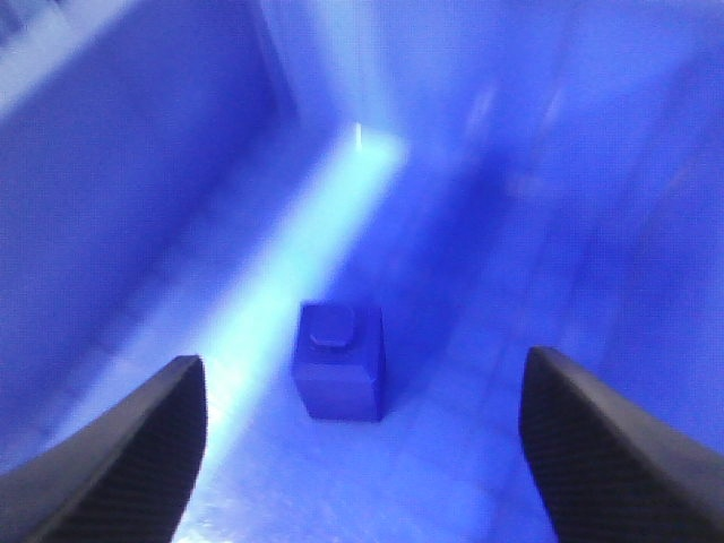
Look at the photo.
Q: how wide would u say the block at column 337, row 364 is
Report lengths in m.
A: It's about 0.050 metres across.
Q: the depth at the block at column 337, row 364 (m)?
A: Close to 0.302 metres.
